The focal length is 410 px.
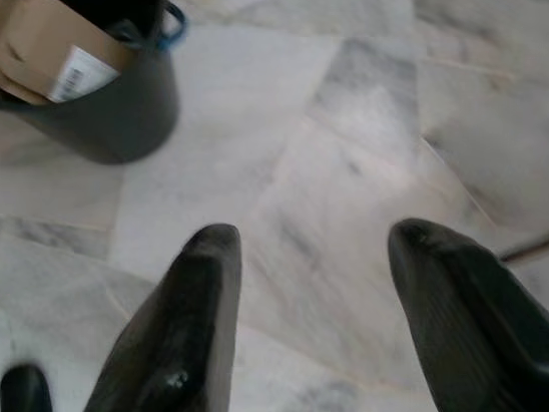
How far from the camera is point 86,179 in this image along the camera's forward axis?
0.727 m

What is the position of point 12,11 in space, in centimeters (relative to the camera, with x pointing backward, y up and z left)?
(-54.9, 26.6, 35.8)

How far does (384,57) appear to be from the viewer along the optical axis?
0.804m

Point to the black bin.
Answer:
[96, 93]

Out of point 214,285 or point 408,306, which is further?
point 408,306

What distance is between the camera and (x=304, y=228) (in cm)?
71.3

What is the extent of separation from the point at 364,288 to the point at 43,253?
55.5 centimetres

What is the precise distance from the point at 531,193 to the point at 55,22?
0.875m

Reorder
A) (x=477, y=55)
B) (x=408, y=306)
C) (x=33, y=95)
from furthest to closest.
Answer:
(x=477, y=55) > (x=33, y=95) > (x=408, y=306)

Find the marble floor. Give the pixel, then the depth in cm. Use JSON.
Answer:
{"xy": [347, 123], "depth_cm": 76.2}

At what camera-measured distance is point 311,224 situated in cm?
71.6

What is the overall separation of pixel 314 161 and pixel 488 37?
1.551 ft

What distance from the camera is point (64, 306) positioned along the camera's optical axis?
671 millimetres

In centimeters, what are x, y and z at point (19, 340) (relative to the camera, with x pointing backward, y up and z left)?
(-65.5, -22.2, 42.1)

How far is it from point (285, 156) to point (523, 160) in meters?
0.477

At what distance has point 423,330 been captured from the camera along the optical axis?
0.084 m

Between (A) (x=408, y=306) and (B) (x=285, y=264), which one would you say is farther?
(B) (x=285, y=264)

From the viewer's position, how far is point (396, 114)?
0.774 m

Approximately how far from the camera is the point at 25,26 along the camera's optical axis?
21.82 inches
